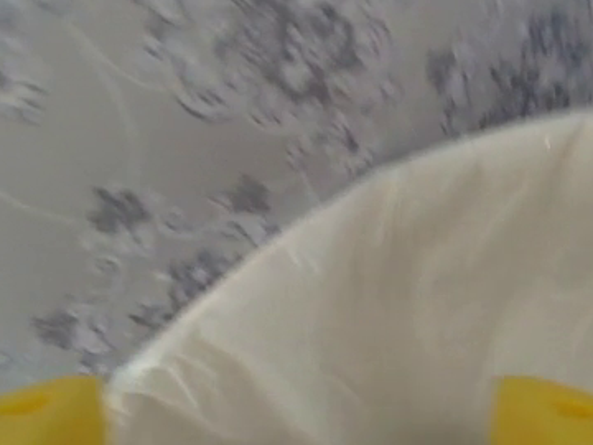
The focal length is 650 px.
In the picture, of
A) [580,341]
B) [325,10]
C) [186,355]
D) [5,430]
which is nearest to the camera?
[5,430]

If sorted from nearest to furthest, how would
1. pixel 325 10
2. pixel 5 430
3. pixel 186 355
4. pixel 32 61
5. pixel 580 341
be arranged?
pixel 5 430 < pixel 32 61 < pixel 325 10 < pixel 186 355 < pixel 580 341

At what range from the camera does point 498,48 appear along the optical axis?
173 millimetres

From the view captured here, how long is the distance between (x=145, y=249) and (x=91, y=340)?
2.9 cm

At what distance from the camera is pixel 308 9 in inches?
5.49

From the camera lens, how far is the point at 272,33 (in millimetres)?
139

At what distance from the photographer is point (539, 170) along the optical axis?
168mm

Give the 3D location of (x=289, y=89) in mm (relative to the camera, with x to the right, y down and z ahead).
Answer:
(-2, -31, 149)

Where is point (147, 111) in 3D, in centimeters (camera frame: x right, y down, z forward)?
(-3.2, -2.4, 13.6)

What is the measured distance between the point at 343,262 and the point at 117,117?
0.072 meters

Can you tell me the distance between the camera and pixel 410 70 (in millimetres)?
163

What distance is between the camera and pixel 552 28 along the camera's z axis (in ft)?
0.584

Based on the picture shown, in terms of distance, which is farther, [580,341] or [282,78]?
[580,341]

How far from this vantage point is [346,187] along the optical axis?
0.175 metres

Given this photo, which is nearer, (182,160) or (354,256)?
(182,160)

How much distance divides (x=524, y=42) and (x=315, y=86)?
66 mm

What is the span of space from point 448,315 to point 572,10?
9.5cm

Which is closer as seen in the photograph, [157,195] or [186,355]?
[157,195]

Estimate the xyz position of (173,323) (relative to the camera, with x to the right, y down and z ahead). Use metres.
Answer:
(-0.032, 0.026, 0.170)

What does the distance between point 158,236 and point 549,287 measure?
0.113 meters

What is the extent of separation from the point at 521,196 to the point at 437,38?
0.158 feet

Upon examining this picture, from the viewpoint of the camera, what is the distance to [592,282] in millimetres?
187

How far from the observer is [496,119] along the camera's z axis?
0.618ft
